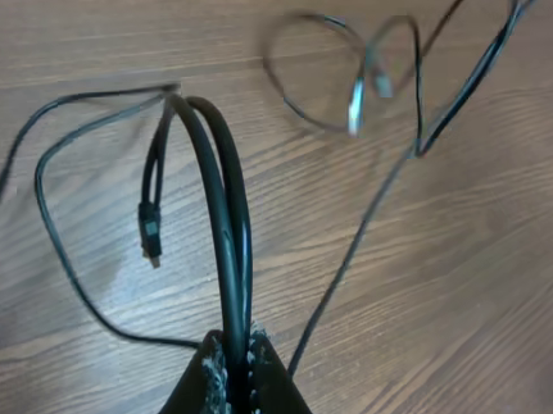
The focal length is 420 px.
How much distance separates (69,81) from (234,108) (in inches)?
6.43

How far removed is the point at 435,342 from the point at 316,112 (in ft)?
0.968

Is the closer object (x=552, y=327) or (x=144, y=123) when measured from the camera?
(x=144, y=123)

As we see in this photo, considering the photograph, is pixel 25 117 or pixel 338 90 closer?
pixel 25 117

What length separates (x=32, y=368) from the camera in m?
0.298

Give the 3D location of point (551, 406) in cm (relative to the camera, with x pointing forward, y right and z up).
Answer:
(53.6, 33.6, -24.6)

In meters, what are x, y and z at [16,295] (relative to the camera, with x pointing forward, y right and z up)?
(0.305, -0.201, -0.068)

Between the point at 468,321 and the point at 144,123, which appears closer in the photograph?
the point at 144,123

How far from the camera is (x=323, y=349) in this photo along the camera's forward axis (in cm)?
41.5

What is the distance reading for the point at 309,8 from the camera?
53.9cm

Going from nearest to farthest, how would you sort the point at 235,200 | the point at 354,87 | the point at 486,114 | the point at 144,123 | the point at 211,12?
the point at 235,200, the point at 144,123, the point at 211,12, the point at 354,87, the point at 486,114

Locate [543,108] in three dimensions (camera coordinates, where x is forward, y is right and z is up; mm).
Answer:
(722, 441, 164)

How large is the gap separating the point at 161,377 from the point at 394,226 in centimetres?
30.8

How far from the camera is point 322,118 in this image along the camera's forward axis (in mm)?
496

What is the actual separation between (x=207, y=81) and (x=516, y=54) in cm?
57.6

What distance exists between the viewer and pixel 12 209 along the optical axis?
32.0 cm

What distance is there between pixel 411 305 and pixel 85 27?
0.451 meters

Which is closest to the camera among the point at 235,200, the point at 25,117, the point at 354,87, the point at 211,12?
the point at 235,200

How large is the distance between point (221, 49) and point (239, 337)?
426 mm

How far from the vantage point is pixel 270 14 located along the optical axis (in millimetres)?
505

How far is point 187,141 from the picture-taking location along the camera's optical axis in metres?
0.407

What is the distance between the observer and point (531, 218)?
624mm

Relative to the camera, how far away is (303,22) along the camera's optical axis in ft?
1.728
